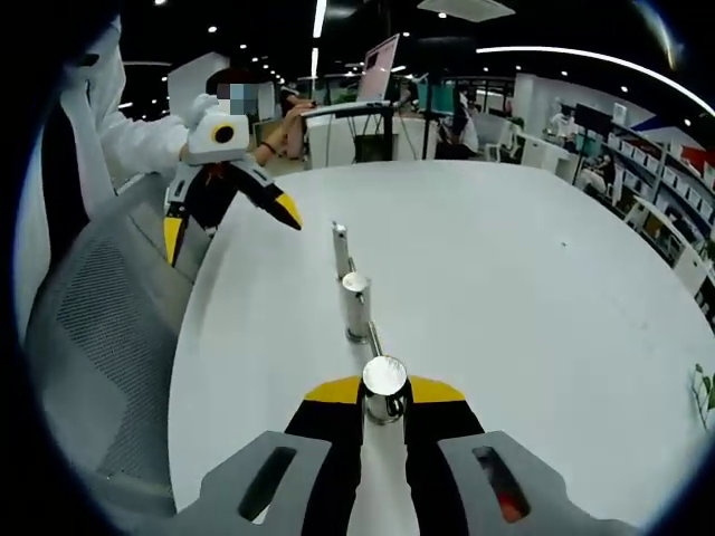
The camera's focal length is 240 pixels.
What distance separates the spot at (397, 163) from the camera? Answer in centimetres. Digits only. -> 61.9
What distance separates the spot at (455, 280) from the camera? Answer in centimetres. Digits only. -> 25.8
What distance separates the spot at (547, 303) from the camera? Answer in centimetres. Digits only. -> 22.7
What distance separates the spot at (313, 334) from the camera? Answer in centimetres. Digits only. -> 20.7
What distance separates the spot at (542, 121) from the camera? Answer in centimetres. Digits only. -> 344.1
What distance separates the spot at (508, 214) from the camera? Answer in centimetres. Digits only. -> 39.3
